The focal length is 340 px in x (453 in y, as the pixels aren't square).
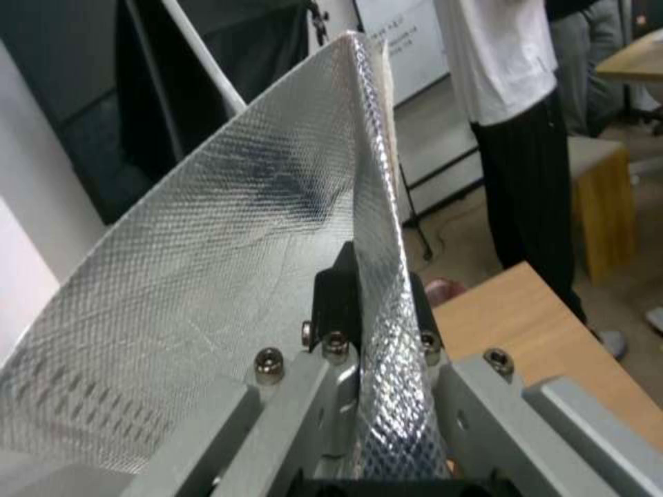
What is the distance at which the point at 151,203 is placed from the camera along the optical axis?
13.5cm

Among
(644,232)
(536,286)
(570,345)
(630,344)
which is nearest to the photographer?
(570,345)

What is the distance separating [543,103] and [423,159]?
5.905 feet

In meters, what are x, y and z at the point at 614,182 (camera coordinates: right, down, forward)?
(1.184, -0.215, 1.399)

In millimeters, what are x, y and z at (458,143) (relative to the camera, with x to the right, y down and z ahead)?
(972, -623, 2604)

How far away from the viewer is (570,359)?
458 mm

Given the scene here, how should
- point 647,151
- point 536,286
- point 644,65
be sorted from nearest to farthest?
point 536,286
point 644,65
point 647,151

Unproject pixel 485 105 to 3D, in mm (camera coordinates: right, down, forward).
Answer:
(423, -301, 925)

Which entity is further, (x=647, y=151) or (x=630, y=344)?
(x=647, y=151)

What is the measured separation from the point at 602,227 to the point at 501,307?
1.228 m

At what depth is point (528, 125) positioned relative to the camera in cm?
87.8

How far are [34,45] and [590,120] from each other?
86.69 inches

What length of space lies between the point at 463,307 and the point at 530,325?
0.129 metres

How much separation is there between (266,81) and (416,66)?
4.345ft

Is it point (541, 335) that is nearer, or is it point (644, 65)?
point (541, 335)

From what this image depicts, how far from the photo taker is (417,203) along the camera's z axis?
2691mm

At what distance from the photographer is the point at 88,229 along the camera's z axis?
2.474 feet

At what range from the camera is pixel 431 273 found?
7.107 ft

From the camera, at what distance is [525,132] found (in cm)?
88.5

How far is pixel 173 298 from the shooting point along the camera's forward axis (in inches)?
5.86

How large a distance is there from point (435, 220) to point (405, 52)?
100.4cm

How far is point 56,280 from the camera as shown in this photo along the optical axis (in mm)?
660

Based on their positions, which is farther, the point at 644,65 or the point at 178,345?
the point at 644,65
